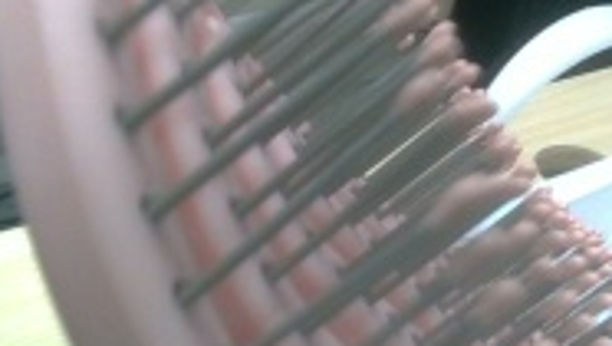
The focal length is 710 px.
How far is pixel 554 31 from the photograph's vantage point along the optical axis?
137mm

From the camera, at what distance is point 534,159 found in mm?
392

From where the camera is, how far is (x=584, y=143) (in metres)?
0.40

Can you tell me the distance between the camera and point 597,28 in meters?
0.14

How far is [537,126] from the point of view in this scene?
42.3 centimetres

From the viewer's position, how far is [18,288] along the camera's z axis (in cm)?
29.9
